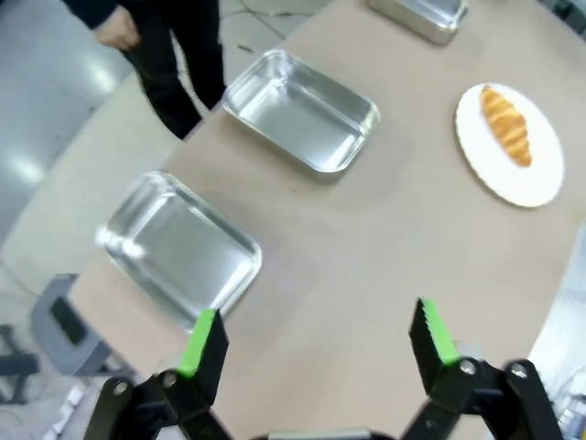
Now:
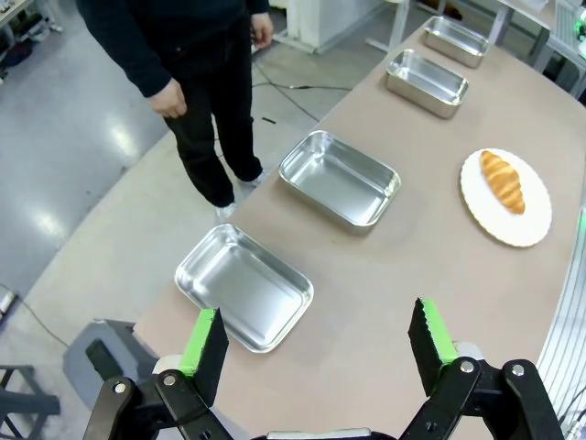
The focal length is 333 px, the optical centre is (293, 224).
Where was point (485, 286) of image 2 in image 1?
[480, 252]
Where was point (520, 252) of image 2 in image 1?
[524, 213]
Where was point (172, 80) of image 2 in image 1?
[119, 6]
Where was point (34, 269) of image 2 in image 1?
[6, 222]
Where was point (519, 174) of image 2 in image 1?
[526, 119]
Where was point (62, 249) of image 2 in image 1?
[32, 200]
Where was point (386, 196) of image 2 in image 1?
[362, 134]
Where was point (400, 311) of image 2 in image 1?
[373, 278]
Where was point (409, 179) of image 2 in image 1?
[393, 114]
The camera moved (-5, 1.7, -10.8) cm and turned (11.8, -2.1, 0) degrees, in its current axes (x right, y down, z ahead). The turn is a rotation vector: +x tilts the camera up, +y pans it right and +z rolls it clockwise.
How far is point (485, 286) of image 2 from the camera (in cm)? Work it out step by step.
In image 1: (480, 252)
Lens distortion: too large to triangulate
Depth ~ 50.3 cm
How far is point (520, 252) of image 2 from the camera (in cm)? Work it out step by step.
In image 1: (524, 213)
Lens distortion: too large to triangulate
Depth ~ 52.5 cm
